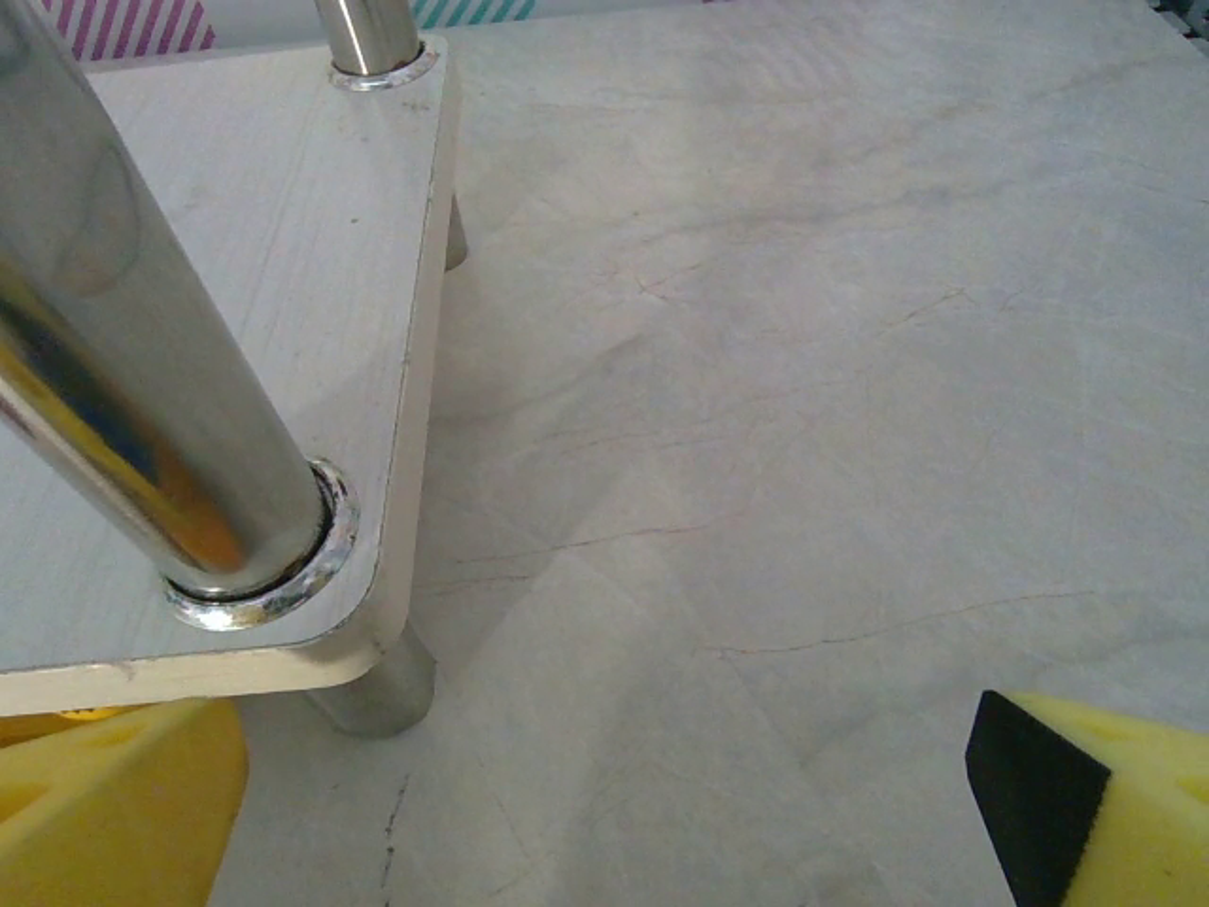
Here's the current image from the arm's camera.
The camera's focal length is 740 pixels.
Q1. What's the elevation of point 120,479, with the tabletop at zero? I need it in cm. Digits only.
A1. 9.4

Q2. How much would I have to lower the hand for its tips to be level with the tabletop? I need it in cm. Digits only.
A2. 6.4

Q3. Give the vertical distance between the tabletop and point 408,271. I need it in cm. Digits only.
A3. 6.4

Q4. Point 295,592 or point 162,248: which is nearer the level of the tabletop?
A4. point 295,592

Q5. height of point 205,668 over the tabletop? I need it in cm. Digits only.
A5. 6.2

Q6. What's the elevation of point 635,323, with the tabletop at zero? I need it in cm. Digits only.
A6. 0.0

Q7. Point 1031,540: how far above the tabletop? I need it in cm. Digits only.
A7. 0.0

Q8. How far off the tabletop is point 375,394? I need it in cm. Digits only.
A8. 6.4

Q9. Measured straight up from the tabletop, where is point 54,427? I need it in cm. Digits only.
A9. 10.3

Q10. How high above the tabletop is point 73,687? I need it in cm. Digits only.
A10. 6.0

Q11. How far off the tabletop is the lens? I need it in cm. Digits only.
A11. 15.8

